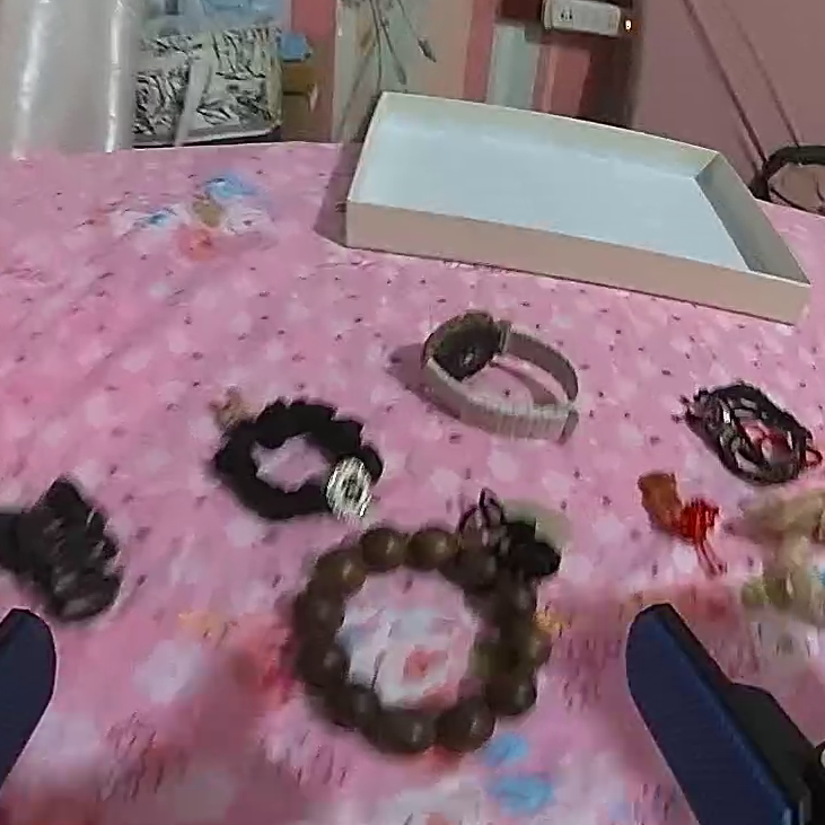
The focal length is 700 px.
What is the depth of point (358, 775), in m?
0.207
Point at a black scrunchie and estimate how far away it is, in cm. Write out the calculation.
Pixel: (309, 421)
Opposite edges: (250, 509), (342, 416)
Span in pixels = sqrt((342 - 250)^2 + (509 - 416)^2) = 131 px
Physical span: about 5.8 cm
Distance = focal length * physical span / span in pixels = 700 * 5.8 / 131 = 31.0 cm
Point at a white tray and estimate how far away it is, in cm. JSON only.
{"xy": [453, 182], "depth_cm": 52.0}
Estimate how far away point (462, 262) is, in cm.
43.8
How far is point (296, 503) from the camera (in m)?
0.282
